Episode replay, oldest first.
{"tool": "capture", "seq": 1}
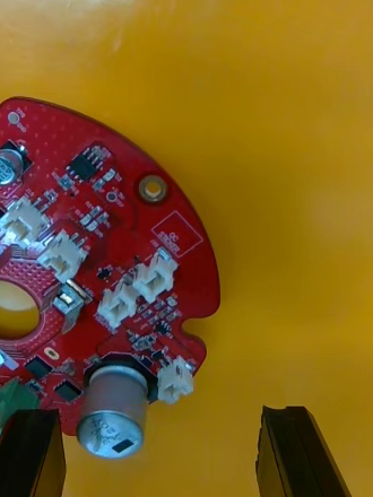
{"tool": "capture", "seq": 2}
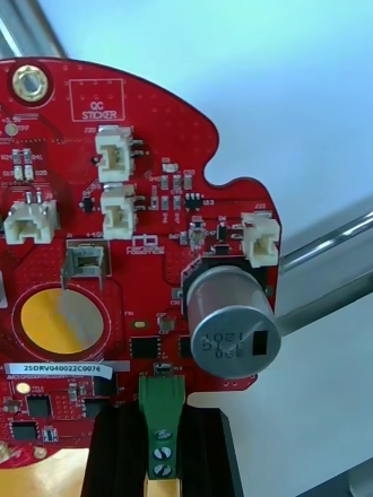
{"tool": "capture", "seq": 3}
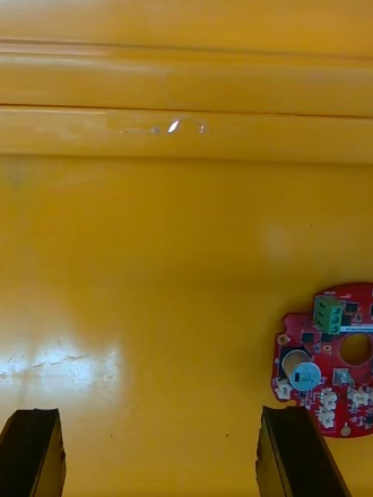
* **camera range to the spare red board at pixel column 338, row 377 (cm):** 25
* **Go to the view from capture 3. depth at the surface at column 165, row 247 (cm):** 22
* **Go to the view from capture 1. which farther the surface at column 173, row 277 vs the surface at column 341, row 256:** surface at column 341, row 256
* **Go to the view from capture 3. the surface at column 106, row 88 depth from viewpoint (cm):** 13
